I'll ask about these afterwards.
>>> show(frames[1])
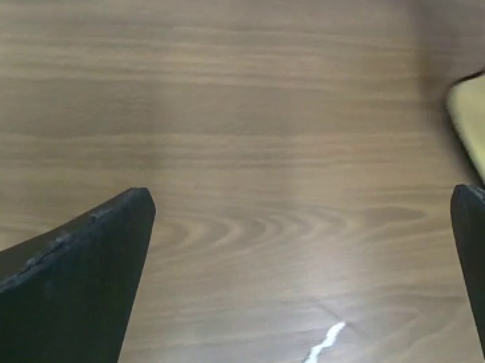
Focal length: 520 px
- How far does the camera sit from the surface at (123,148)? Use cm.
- 30.3 cm
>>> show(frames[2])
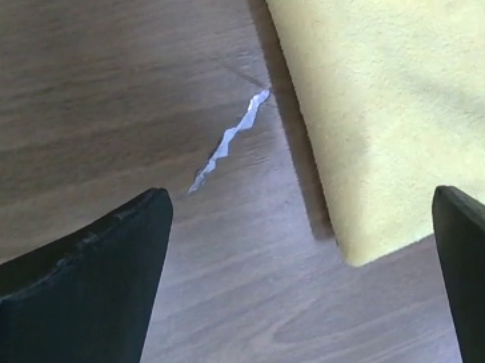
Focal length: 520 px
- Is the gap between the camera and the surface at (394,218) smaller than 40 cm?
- yes
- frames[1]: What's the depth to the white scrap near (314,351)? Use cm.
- 31.3 cm
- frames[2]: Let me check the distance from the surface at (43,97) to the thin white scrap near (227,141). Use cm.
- 6.3 cm
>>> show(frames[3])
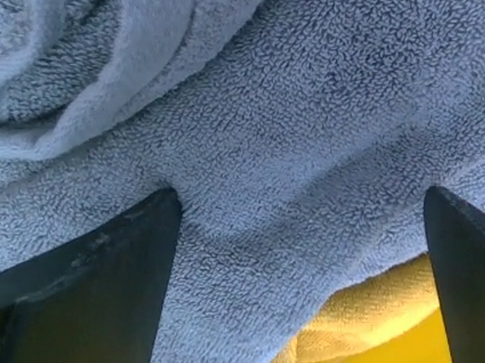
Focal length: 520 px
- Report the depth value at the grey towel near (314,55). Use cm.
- 12.6 cm
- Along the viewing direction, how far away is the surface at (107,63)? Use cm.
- 11.7 cm
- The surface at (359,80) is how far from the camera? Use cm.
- 13.1 cm
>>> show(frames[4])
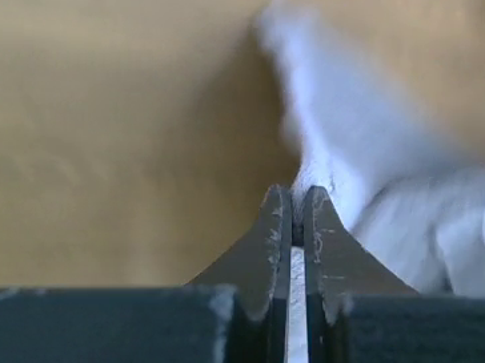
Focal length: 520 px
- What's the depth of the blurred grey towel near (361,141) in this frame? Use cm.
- 40.4 cm
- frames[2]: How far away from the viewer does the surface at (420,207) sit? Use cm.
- 20.2 cm
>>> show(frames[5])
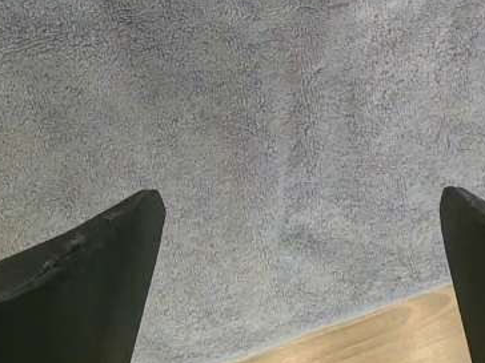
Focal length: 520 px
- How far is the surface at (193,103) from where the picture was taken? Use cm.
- 23.5 cm
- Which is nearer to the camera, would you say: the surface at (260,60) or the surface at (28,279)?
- the surface at (28,279)
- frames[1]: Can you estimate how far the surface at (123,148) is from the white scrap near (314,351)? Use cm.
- 16.3 cm
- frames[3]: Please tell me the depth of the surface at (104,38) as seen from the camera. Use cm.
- 11.4 cm
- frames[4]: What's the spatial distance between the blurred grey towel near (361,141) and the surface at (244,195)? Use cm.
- 10.1 cm
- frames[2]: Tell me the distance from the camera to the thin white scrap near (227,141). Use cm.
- 19.6 cm
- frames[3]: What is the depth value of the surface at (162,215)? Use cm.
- 13.5 cm
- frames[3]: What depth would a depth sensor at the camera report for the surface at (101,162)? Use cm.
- 14.0 cm
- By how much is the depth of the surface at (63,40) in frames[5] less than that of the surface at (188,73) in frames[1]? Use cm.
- 9.3 cm
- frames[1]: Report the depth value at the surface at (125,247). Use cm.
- 13.4 cm
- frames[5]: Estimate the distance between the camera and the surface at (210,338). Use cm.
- 27.8 cm
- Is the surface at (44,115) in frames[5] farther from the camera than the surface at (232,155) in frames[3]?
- yes
